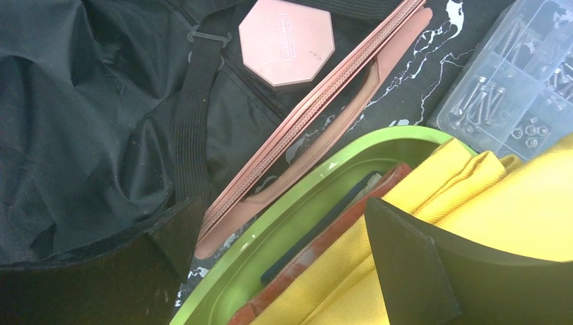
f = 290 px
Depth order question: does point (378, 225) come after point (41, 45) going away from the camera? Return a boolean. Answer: False
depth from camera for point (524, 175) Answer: 14.8 cm.
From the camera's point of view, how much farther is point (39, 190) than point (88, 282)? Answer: 14.1 cm.
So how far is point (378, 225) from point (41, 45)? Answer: 28.9 cm.
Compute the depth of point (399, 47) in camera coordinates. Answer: 18.7 cm.
